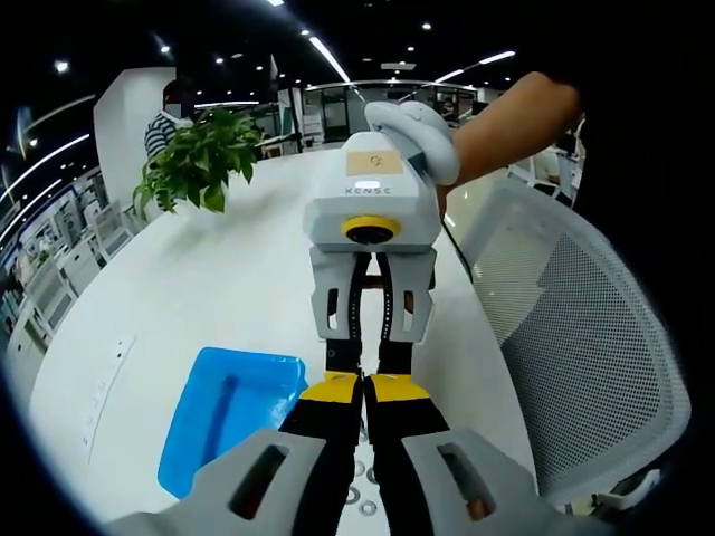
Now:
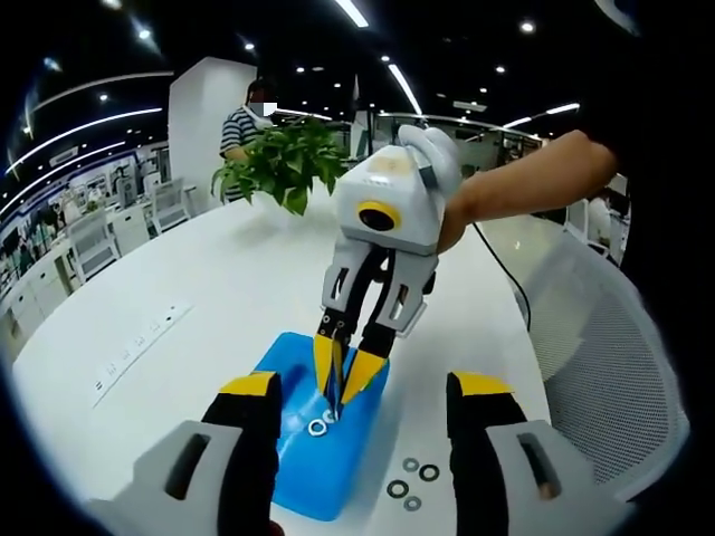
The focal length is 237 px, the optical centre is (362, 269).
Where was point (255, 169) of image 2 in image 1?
[170, 176]
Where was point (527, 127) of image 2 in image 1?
[461, 79]
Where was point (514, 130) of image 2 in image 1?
[447, 83]
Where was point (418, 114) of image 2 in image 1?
[346, 82]
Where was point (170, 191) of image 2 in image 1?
[110, 216]
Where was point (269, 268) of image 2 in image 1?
[198, 277]
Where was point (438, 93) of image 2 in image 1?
[364, 58]
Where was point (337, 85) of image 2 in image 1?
[260, 68]
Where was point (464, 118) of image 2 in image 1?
[394, 79]
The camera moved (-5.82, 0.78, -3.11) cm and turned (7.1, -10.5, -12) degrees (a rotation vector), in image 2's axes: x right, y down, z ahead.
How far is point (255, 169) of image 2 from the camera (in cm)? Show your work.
Same point in image 1: (170, 176)
Lens distortion: too large to triangulate
Estimated depth ≈ 53.8 cm
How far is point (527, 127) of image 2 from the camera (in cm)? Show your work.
Same point in image 1: (461, 79)
Lens distortion: too large to triangulate
Estimated depth ≈ 397.7 cm
